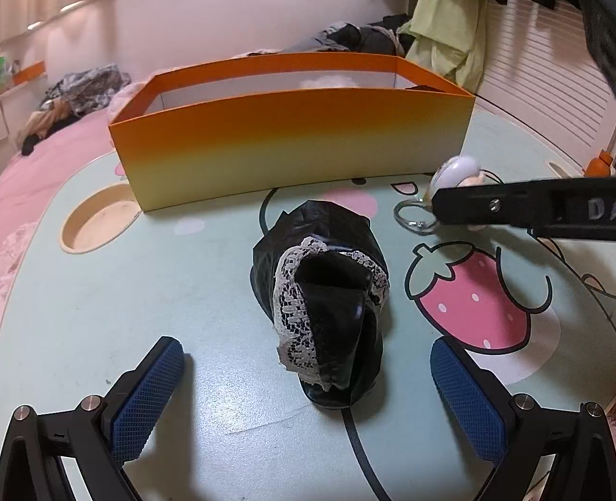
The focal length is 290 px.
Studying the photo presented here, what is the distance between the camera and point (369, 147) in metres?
0.177

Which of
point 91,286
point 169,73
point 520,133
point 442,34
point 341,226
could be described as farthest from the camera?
point 442,34

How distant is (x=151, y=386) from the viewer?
7.9 centimetres

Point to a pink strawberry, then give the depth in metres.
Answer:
(474, 303), 0.128 metres

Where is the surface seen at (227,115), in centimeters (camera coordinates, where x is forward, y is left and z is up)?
(14.3, 4.4, 7.3)

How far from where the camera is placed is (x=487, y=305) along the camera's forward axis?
0.126 metres

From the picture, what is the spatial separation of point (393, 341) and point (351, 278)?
1.81 inches

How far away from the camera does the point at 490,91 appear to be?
799mm

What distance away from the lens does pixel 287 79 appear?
238mm

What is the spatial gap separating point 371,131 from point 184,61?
1.326 metres

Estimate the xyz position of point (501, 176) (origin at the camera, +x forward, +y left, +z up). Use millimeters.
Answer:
(216, -174, 67)

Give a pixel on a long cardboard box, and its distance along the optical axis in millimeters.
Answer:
[288,146], 164 millimeters

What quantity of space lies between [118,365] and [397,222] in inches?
6.62

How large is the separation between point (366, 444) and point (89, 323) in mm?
144

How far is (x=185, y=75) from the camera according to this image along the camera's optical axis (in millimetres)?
215

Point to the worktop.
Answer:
(69,303)

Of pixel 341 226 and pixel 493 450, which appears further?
pixel 341 226

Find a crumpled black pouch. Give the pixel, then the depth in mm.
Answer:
(331, 308), 78 mm

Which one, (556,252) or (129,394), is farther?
(556,252)

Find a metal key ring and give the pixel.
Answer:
(414,217)

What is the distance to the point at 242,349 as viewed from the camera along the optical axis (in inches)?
4.52

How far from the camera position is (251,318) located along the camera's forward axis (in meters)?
0.126
